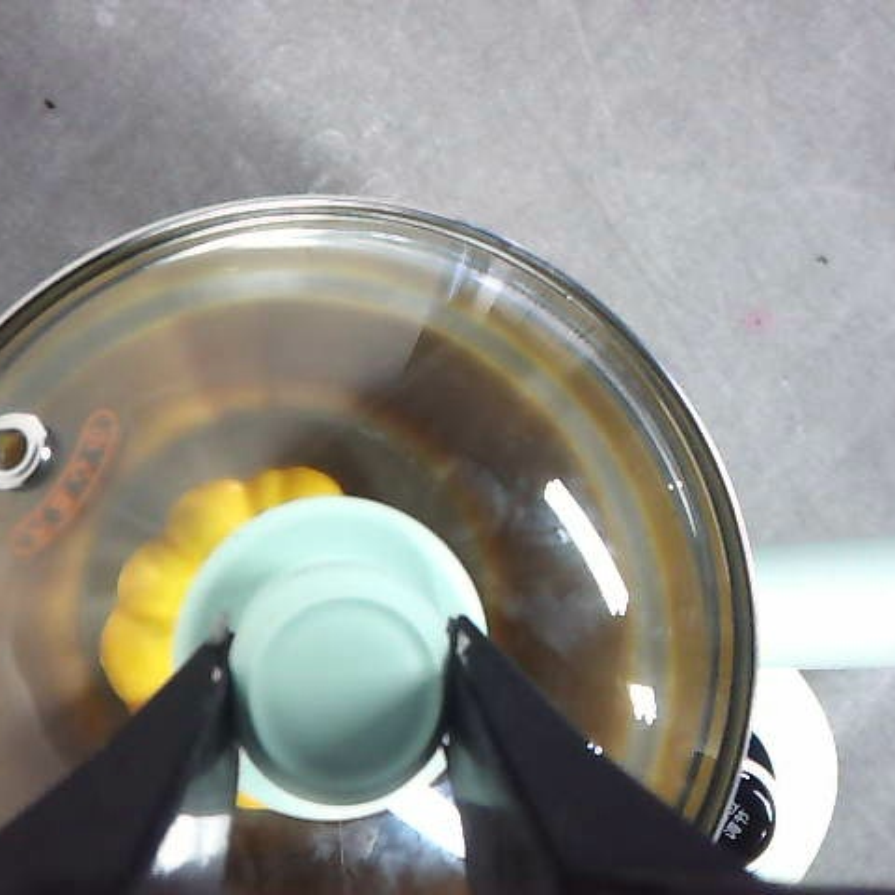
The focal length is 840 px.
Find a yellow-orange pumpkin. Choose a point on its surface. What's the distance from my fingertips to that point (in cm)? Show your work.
Where the fingertips would meet: pixel (348, 651), depth: about 12.3 cm
Yellow-orange pumpkin: pixel (151, 597), depth: about 15.5 cm
Ahead = object depth - fingertip depth = 15.5 - 12.3 = 3.2 cm
Right of the fingertips: about -3.6 cm
Down from the fingertips: about -0.2 cm
Total distance = sqrt(ahead^2 + right^2 + down^2) = sqrt(3.2^2 + (-3.6)^2 + (-0.2)^2) = 4.8 cm
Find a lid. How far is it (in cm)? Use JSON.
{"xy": [515, 411], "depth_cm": 16.1}
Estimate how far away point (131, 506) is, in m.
0.15
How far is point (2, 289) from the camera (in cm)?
29.4
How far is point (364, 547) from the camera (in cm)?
11.9
